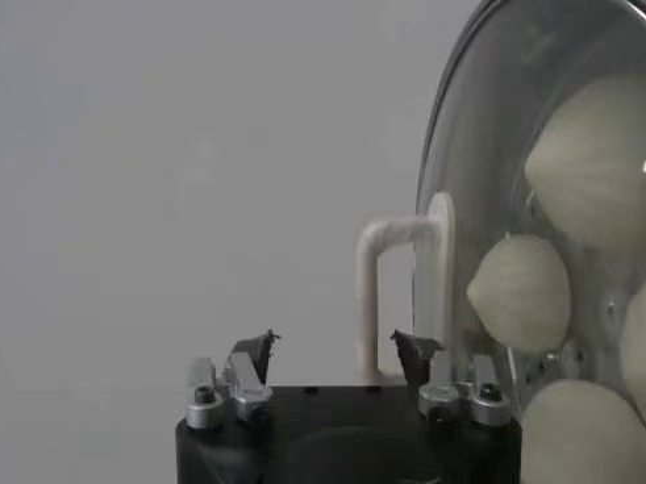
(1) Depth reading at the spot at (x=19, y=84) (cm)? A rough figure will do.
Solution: About 52 centimeters.
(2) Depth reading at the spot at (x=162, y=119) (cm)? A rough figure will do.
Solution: About 54 centimeters.
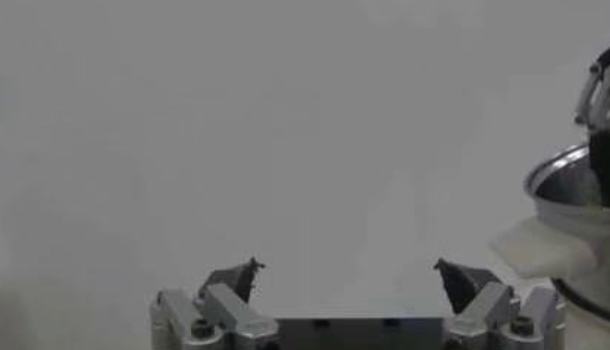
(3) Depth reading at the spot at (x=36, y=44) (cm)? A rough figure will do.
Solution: About 61 centimeters.
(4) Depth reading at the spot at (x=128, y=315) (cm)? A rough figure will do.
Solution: About 67 centimeters.
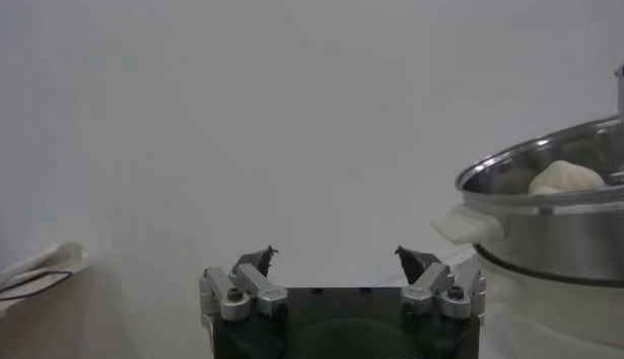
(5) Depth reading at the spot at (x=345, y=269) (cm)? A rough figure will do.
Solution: About 68 centimeters.
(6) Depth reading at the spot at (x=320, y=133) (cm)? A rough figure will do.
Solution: About 64 centimeters.
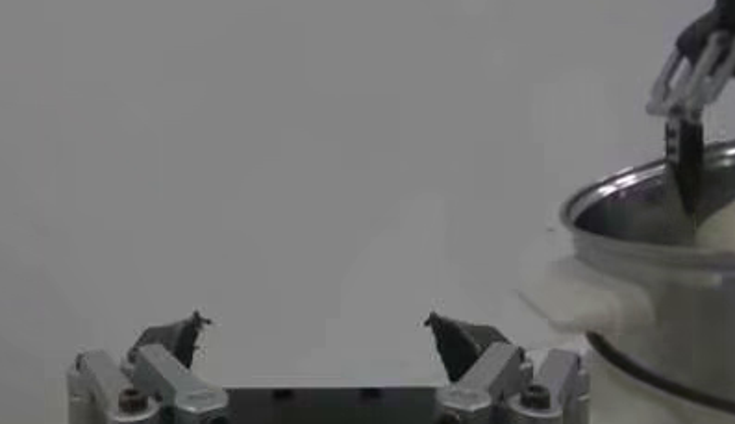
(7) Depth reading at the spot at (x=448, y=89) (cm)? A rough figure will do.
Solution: About 65 centimeters.
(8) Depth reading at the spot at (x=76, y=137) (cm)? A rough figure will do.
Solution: About 58 centimeters.
